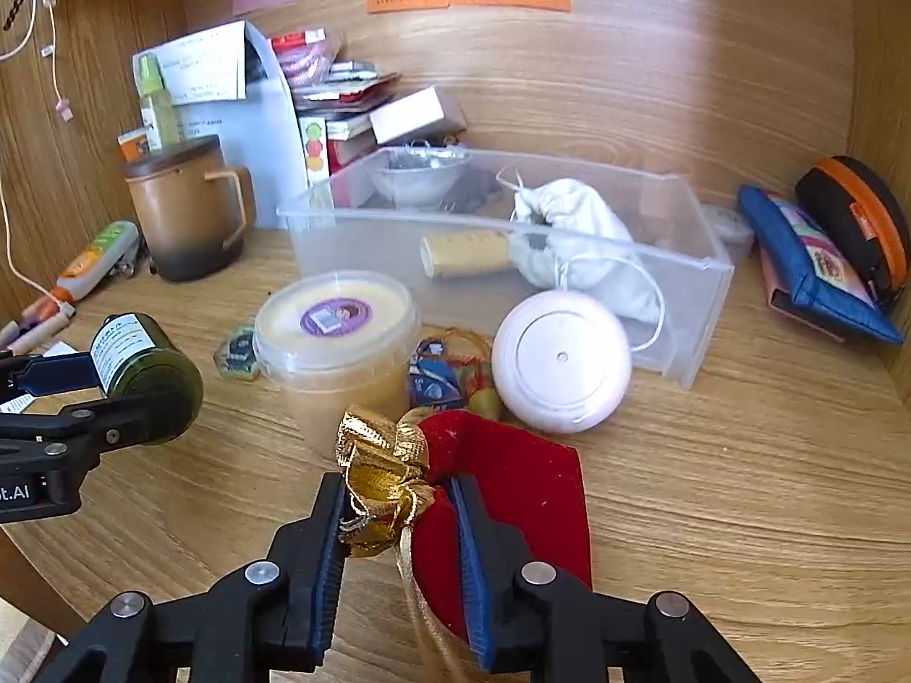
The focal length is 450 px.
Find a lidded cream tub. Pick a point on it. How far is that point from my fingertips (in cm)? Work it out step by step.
Where the fingertips would meet: at (398, 502), depth ≈ 12.9 cm
Lidded cream tub: at (337, 325), depth ≈ 17.4 cm
Ahead = object depth − fingertip depth = 17.4 − 12.9 = 4.5 cm
Right of the fingertips ≈ -2.4 cm
Down from the fingertips ≈ -5.7 cm
Straight-line distance = √(ahead² + right² + down²) = √(4.5² + (-2.4)² + (-5.7)²) = 7.6 cm
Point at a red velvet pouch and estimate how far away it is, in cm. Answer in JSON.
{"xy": [518, 477], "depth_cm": 13.2}
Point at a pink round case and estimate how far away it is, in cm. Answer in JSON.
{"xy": [561, 362], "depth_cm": 17.6}
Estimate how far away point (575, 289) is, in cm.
21.2
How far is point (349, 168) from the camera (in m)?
0.315
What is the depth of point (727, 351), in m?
0.232
